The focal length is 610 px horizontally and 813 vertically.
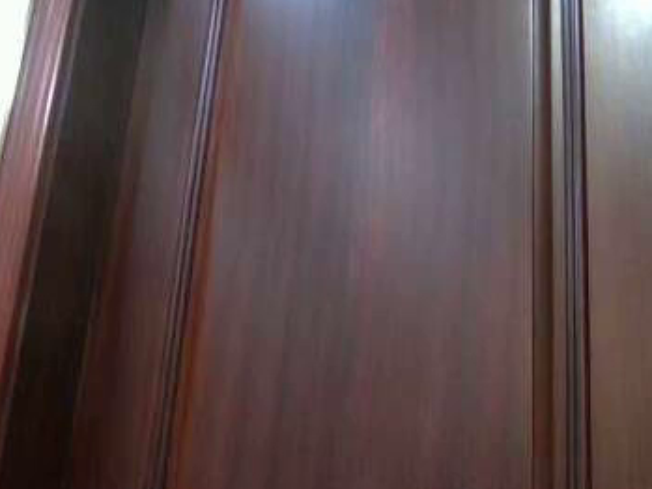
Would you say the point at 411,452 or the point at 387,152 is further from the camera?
the point at 387,152

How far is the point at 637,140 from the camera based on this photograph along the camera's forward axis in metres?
0.59

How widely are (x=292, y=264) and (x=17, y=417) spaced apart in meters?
0.32

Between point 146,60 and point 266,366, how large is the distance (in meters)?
0.40

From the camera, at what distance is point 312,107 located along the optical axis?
734 millimetres

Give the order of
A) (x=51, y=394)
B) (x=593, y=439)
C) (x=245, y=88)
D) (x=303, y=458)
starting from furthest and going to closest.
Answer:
(x=245, y=88)
(x=51, y=394)
(x=303, y=458)
(x=593, y=439)

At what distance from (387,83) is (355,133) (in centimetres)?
5.6

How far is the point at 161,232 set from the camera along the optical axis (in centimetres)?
75.0

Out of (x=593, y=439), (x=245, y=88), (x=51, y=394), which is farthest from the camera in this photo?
(x=245, y=88)

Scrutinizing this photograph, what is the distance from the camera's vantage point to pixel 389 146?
68.3cm

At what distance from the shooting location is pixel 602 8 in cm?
64.8

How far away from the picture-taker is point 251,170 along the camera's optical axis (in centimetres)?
73.4

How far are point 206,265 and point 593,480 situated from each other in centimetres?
43.7

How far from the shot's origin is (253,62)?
78.7 cm

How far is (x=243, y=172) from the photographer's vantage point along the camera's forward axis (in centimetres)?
73.7

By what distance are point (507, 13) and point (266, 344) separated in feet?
1.22

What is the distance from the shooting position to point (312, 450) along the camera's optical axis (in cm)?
60.3

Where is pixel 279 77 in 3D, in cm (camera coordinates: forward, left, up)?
(76.4, 5.9, 15.3)

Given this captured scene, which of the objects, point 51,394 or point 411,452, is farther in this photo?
point 51,394

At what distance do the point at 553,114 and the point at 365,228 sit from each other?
8.06 inches

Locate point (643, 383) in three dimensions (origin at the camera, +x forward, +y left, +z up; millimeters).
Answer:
(524, -268, -89)

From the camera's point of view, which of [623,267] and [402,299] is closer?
[623,267]

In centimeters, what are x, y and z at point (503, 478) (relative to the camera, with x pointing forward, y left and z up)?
(53.8, -15.7, -15.6)
